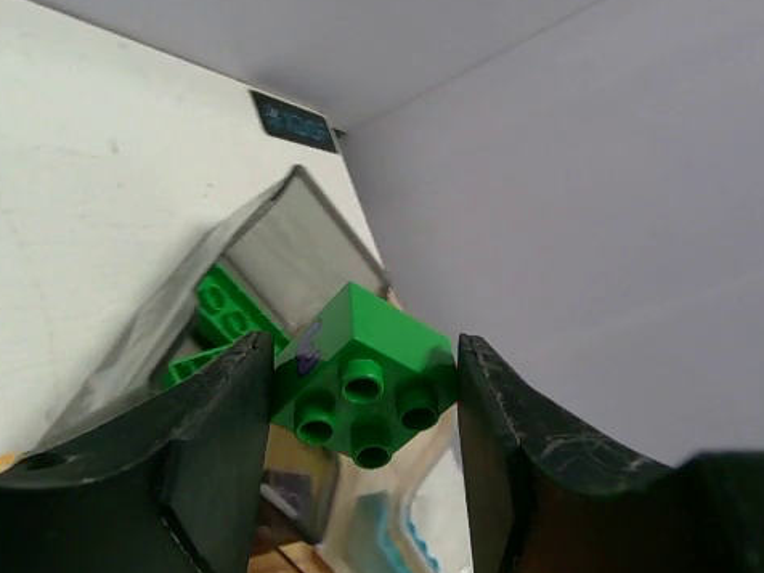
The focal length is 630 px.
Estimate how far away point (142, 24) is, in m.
0.324
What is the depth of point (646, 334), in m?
0.499
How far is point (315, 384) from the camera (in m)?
0.128
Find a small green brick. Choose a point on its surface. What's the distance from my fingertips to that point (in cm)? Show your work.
Where the fingertips would meet: pixel (364, 348), depth: about 14.9 cm
Small green brick: pixel (365, 379), depth: about 12.9 cm
Ahead = object depth - fingertip depth = 12.9 - 14.9 = -2.0 cm
Right of the fingertips: about 0.1 cm
Down from the fingertips: about 0.4 cm
Total distance = sqrt(ahead^2 + right^2 + down^2) = sqrt((-2.0)^2 + 0.1^2 + 0.4^2) = 2.0 cm
